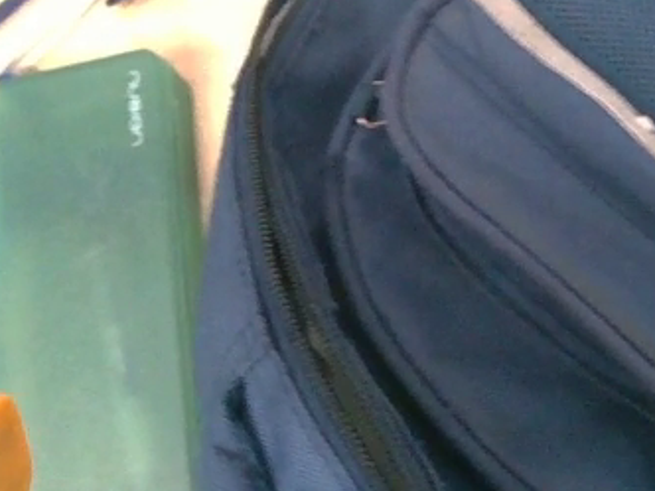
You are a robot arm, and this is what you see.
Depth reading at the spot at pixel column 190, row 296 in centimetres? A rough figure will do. around 26 centimeters
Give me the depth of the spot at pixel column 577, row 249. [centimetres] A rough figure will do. around 18 centimeters
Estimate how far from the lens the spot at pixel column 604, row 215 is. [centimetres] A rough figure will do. around 18 centimeters
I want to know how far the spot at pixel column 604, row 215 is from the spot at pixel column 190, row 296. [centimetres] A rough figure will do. around 14 centimeters
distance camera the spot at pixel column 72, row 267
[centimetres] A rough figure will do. around 27 centimeters
